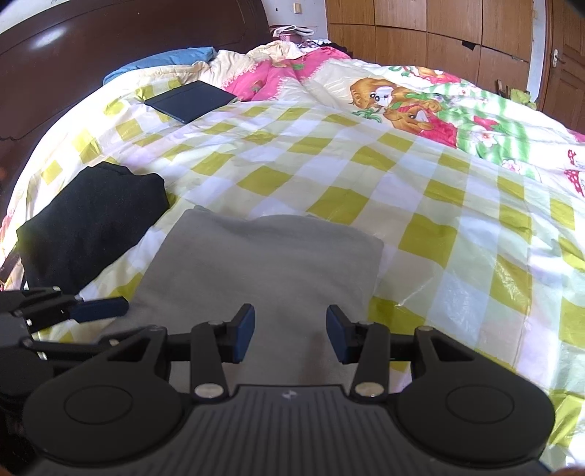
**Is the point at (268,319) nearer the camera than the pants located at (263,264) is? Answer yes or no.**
yes

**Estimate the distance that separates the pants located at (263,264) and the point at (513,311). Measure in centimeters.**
~25.0 cm

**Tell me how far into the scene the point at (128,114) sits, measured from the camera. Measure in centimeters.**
Its depth is about 53.1 cm.

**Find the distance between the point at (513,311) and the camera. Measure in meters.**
I'd say 0.191 m.

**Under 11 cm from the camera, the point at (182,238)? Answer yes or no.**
no

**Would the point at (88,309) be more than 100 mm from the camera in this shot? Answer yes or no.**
yes

